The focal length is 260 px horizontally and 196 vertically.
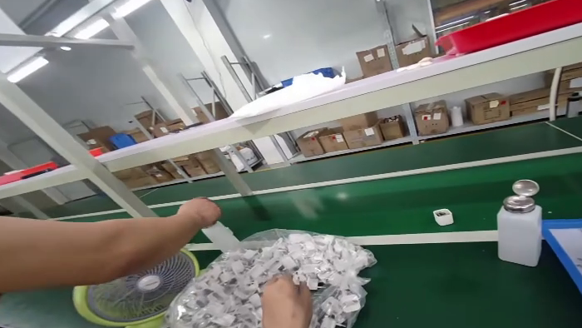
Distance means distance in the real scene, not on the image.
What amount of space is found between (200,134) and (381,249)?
545mm

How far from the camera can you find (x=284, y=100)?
543mm

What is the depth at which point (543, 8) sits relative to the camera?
1.003ft

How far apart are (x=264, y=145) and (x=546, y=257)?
14.312ft

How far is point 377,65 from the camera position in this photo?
2.785 m

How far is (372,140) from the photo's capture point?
336.5 cm

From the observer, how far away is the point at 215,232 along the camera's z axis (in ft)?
2.396

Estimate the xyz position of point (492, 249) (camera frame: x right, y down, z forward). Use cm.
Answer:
(39.6, 22.2, 43.5)

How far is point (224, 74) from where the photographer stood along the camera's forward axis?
12.338 feet

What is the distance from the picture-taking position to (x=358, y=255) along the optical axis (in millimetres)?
522

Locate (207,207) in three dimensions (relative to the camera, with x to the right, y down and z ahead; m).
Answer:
(-0.189, 0.137, 0.634)

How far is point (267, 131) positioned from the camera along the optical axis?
1.863 ft

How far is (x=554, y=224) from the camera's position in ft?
1.372

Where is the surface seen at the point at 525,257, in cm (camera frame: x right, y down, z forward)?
(39.7, 20.9, 36.2)
